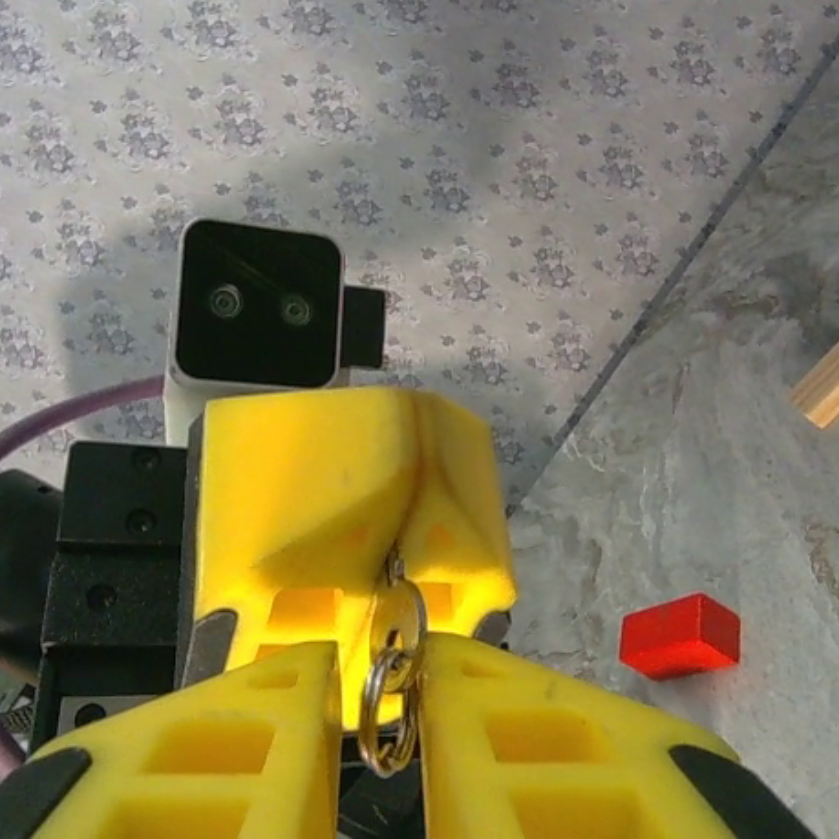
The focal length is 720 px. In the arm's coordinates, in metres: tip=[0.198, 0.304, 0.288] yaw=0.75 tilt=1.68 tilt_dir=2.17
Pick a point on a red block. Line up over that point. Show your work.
Red block: pixel (679, 637)
Where the gripper would land: right of the picture
Offset right in the picture ≈ -0.039 m
Offset up in the picture ≈ 0.258 m
Picture right, in the arm's axes = (cos(yaw), sin(yaw)) = (cos(0.75), sin(0.75)) = (0.732, 0.682)
Picture up, in the arm's axes = (-sin(yaw), cos(yaw)) = (-0.682, 0.732)
Move = offset right · picture right + offset up · picture up = -0.039 · (0.732, 0.682) + 0.258 · (-0.682, 0.732) = (-0.205, 0.162) m
Target = tip + move = (0.198, 0.304) + (-0.205, 0.162) = (-0.007, 0.466) m
Length of the move = √((-0.205)² + 0.162²) = 0.261 m
Lined up before the move (within 0.02 m)? 0.261 ≥ 0.02, so no
